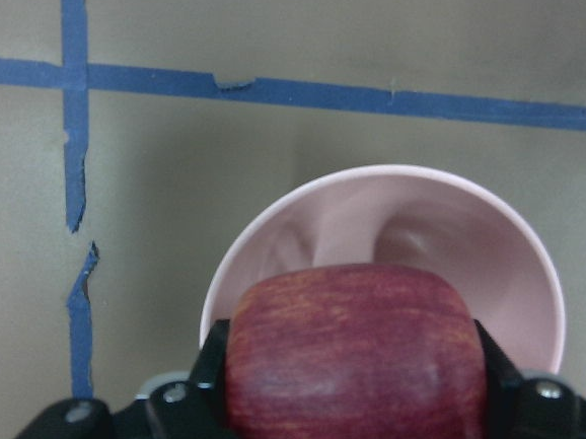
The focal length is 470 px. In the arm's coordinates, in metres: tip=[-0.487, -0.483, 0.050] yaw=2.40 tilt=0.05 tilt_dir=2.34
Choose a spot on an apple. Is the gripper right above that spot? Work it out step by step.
Apple: at (356, 372)
Going straight down, the gripper lands at: (345, 343)
Offset right in the image ≈ -0.001 m
Offset up in the image ≈ 0.015 m (as if seen from straight overhead; perspective puts the point's pixel below the landing spot)
Image right, in the arm's axes = (cos(yaw), sin(yaw)) = (cos(2.40), sin(2.40)) = (-0.737, 0.675)
Image up, in the arm's axes = (-sin(yaw), cos(yaw)) = (-0.675, -0.737)
Move = offset right × image right + offset up × image up = -0.001 × (-0.737, 0.675) + 0.015 × (-0.675, -0.737) = (-0.009, -0.012) m
Goal = tip + move = (-0.487, -0.483) + (-0.009, -0.012) = (-0.496, -0.495) m
Length of the move = √((-0.009)² + (-0.012)²) = 0.015 m
Lined up (within 0.02 m)? 0.015 < 0.02, so yes
